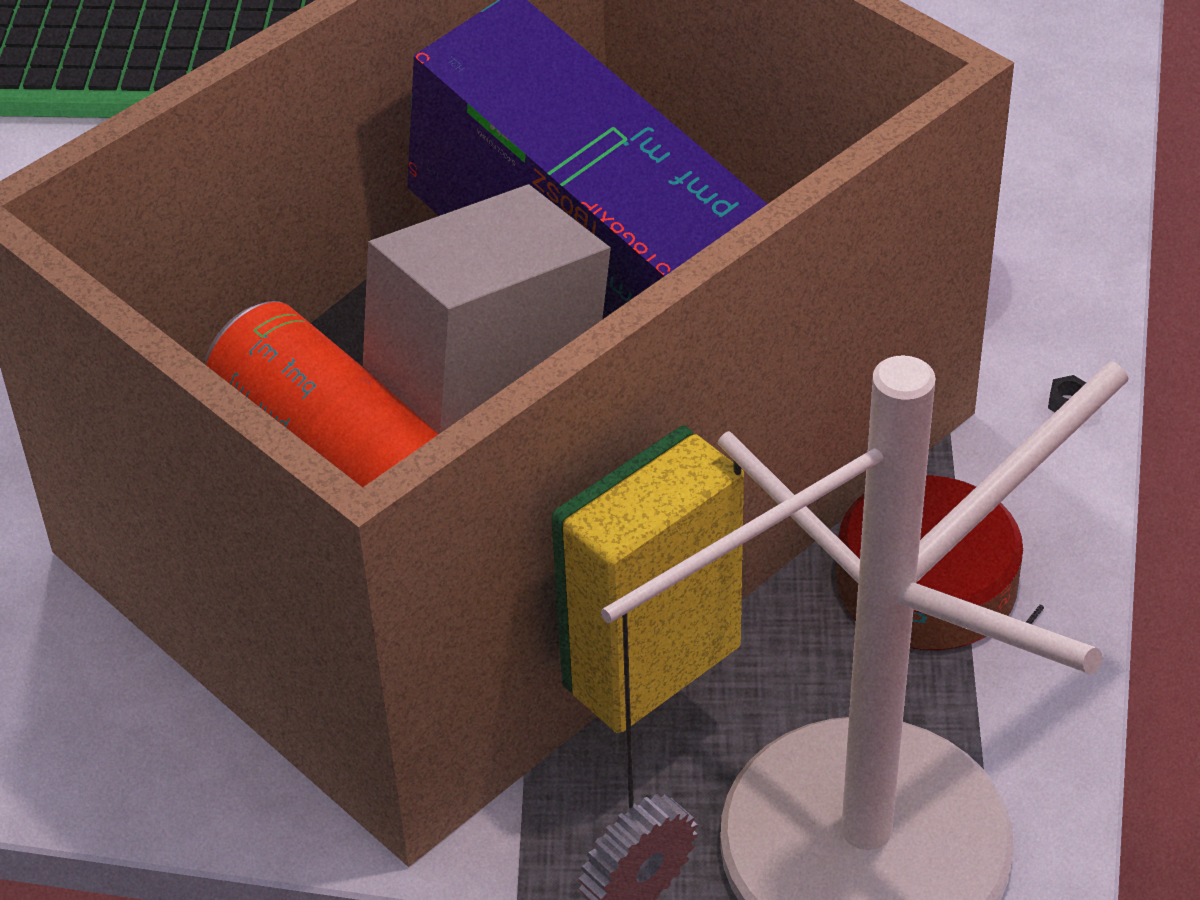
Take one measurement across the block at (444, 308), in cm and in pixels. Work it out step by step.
True size ~ 11.0 cm
Endpoints: (363, 366), (573, 219)
Apparent size = sqrt((573 - 363)**2 + (366 - 219)**2) = 256 px
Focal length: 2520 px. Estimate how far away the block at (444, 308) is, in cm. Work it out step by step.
Depth = focal length * true size / apparent size = 2520 * 11.0 / 256 = 108.3 cm
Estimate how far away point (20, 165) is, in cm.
142.2
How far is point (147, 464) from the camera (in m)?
1.055
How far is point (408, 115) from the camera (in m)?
1.219
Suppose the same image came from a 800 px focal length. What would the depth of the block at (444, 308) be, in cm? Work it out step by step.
Depth = focal length * true size / apparent size = 800 * 11.0 / 256 = 34.4 cm
